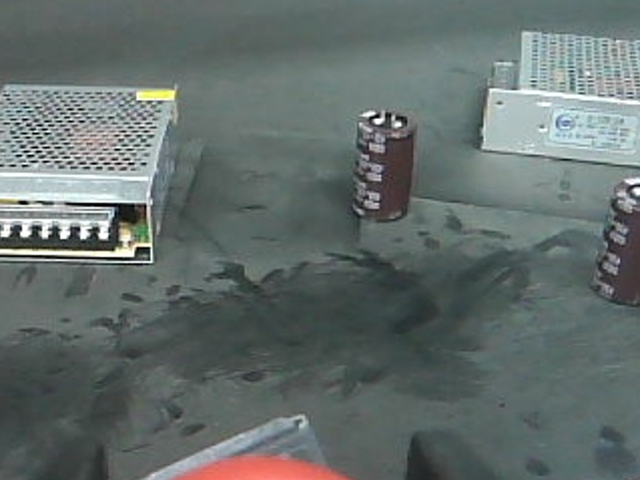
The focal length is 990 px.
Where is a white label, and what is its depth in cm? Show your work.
Position in the image: (574, 127)
Edges: (551, 125), (637, 135)
Apparent size = √((637 - 551)² + (135 - 125)²) = 87 px
Actual size ≈ 4.7 cm
Distance = focal length · actual size / apparent size = 990 · 4.7 / 87 = 53.5 cm
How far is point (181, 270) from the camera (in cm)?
47.8
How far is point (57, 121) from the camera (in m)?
0.53
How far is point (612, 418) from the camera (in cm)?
39.2
